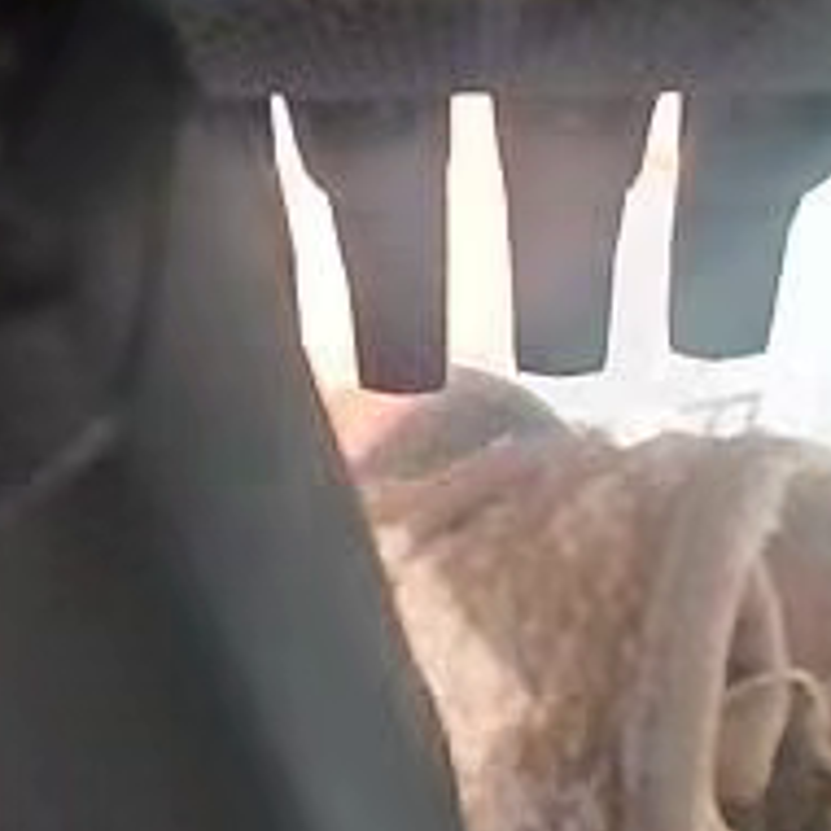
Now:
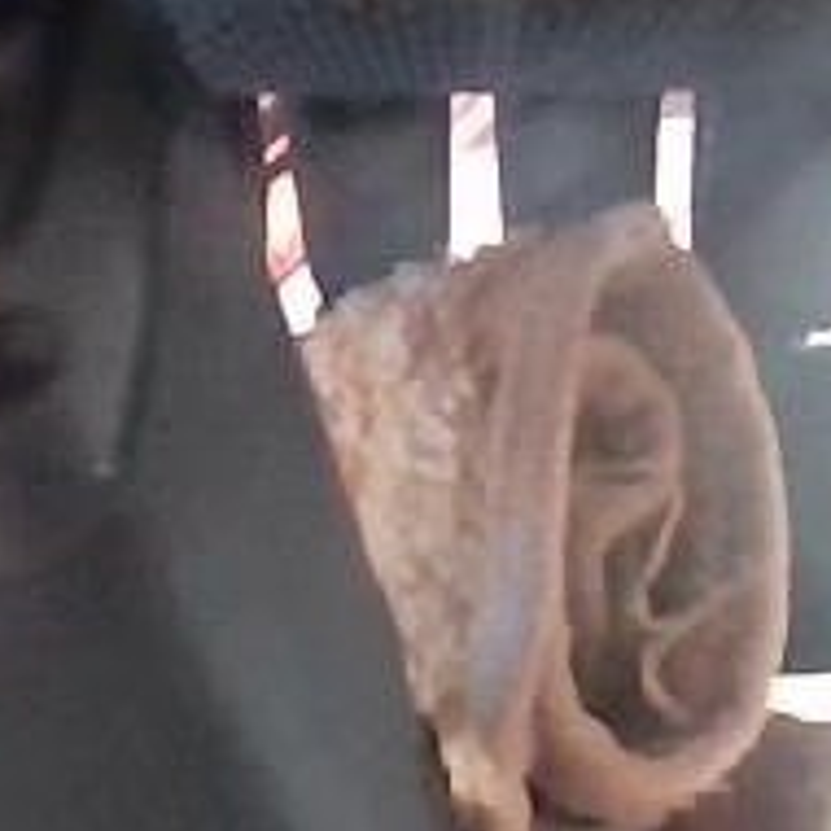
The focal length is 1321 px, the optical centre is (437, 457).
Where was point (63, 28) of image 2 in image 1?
on the gripper
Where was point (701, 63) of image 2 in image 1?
on the gripper
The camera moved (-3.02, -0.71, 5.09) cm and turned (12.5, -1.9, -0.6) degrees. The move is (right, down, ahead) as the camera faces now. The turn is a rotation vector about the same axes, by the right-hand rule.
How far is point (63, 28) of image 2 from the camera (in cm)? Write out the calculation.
Match in image 1: it moves with the camera, so can't triangulate
Depth by eye ≈ 6.3 cm
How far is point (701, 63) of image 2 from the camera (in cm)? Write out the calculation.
Match in image 1: it moves with the camera, so can't triangulate
Depth by eye ≈ 7.5 cm
